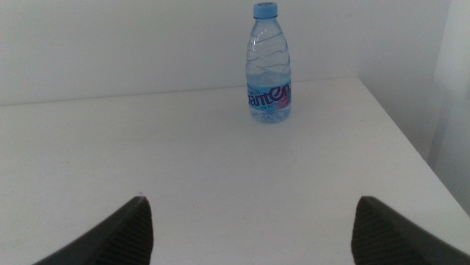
how much up/down does the arm need to go, in the gripper's own frame, to face the bottle straight on
Answer in a sentence.
Seen from the wrist camera, the bottle sits off the gripper axis vertically, at 0.009m up.
What's the sideways correction so the jaws line up with the bottle? Answer in a sentence.
Relative to the jaws, the side-to-side position of the bottle is 0.037m right.
Would the bottle remain out ahead of the end effector after it moves 0.2m forward?
yep
